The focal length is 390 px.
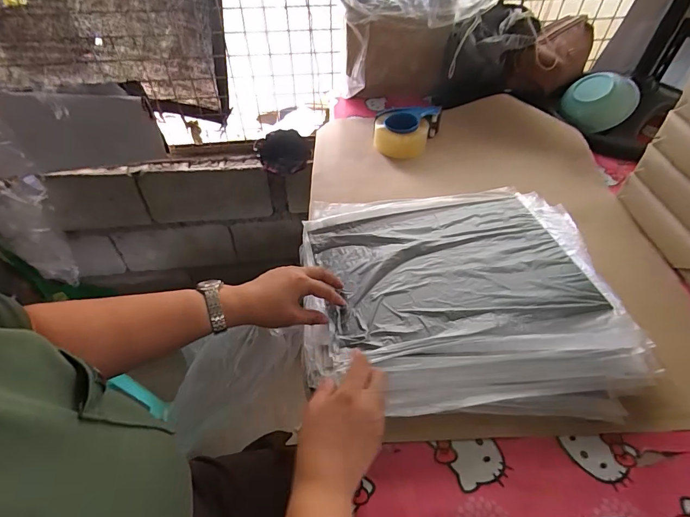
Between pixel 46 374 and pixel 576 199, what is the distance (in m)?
0.85

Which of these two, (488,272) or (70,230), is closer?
(488,272)

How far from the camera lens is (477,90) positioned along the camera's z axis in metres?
1.01

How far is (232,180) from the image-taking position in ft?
4.03

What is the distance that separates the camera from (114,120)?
41.69 inches

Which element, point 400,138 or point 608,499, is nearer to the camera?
point 608,499

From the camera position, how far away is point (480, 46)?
91.6 cm

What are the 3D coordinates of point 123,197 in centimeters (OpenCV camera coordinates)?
(-69.0, -19.0, 121.4)

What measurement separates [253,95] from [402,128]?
500 mm

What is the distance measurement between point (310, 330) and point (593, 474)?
0.37m

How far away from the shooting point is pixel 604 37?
1.07 meters

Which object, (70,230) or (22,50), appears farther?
(70,230)

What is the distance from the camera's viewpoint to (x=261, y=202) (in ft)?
4.26

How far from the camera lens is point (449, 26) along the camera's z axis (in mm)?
932

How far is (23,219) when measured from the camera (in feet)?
3.46

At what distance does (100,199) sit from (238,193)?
0.42 meters

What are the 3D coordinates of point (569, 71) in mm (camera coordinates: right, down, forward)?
(566, -473, 984)

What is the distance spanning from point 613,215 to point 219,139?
3.394ft

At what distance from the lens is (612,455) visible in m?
0.46

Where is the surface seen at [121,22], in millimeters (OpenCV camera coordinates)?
(-572, -606, 1000)

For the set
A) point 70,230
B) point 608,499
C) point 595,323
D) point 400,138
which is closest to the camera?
point 608,499

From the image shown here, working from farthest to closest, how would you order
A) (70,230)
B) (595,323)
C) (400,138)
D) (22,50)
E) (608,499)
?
1. (70,230)
2. (22,50)
3. (400,138)
4. (595,323)
5. (608,499)

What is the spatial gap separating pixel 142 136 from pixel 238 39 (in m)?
0.39
